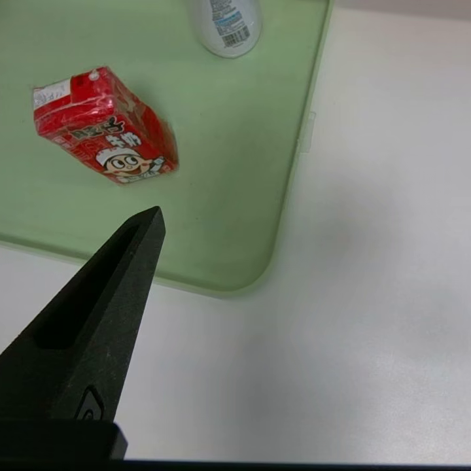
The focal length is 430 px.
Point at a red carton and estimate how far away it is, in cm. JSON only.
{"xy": [93, 118], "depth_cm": 22.8}
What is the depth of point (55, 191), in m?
0.319
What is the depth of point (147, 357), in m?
0.292
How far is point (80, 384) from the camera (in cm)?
7.2
